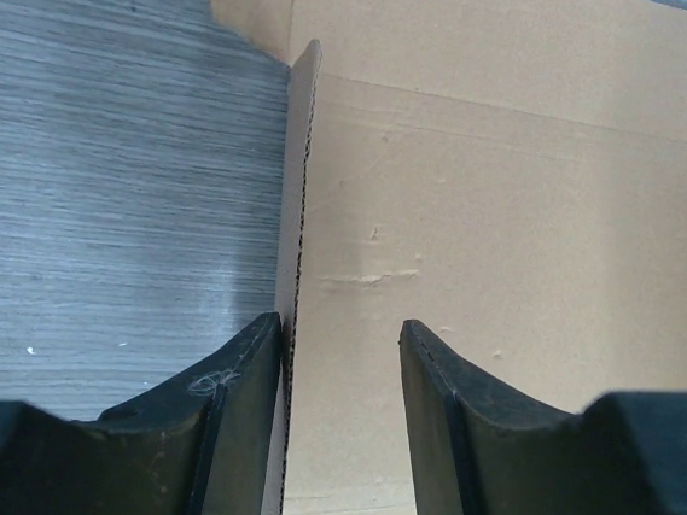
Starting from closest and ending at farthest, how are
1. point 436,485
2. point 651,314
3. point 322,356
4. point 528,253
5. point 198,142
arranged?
point 436,485, point 198,142, point 322,356, point 528,253, point 651,314

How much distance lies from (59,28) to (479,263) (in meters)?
0.196

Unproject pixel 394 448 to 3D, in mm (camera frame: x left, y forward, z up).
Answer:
(-25, 232, -94)

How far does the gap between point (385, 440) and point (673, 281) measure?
0.619 ft

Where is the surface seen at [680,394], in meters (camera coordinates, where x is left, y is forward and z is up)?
(-0.026, 0.036, -0.011)

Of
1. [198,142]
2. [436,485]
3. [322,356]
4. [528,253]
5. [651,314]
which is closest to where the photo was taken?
[436,485]

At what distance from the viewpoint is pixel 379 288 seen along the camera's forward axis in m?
0.214

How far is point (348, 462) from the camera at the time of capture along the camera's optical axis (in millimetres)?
226

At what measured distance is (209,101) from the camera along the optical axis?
0.620 ft

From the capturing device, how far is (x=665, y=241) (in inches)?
10.34

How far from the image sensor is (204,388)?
0.087 metres

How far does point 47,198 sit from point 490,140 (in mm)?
189

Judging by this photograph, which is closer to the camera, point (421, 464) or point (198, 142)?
point (421, 464)

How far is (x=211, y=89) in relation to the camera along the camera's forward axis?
7.40 inches

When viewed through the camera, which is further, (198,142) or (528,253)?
(528,253)

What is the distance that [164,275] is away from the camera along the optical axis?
205 mm

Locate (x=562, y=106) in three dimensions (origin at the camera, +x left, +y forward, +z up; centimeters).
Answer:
(-10.4, 22.5, 7.2)

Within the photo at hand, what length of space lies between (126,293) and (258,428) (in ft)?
0.390

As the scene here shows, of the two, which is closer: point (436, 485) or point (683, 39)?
point (436, 485)

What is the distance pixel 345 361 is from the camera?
21.6 centimetres

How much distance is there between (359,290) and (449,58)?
0.109m

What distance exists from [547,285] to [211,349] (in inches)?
6.70

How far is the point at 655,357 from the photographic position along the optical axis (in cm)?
26.4
